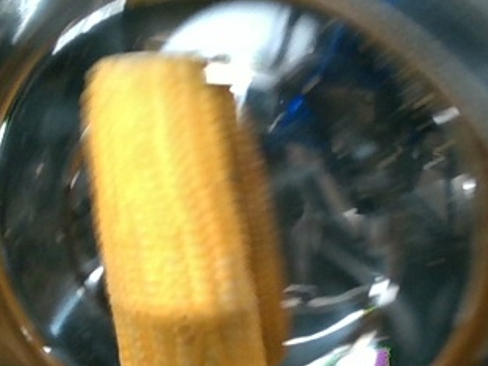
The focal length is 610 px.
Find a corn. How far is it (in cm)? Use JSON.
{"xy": [179, 288], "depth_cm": 16.3}
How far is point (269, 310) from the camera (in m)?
0.188
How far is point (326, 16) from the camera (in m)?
0.214
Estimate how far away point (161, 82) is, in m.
0.160
